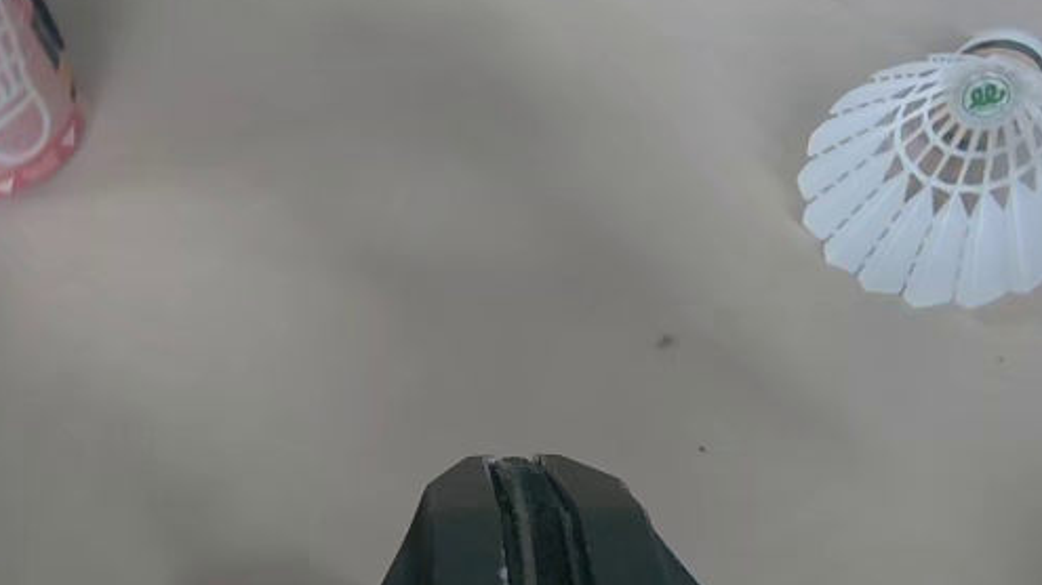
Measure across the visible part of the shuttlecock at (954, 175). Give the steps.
True span ≈ 5.5 cm
Edge pixels: (912, 63), (999, 296)
Span in pixels = sqrt((999 - 912)^2 + (296 - 63)^2) = 249 px
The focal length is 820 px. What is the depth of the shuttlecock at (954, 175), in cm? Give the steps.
Depth = focal length * true span / span in pixels = 820 * 5.5 / 249 = 18.1 cm
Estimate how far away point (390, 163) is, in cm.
21.3
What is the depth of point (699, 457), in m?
0.172
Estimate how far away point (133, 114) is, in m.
0.231
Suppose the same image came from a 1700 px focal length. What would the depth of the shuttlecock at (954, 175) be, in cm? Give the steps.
Depth = focal length * true span / span in pixels = 1700 * 5.5 / 249 = 37.6 cm
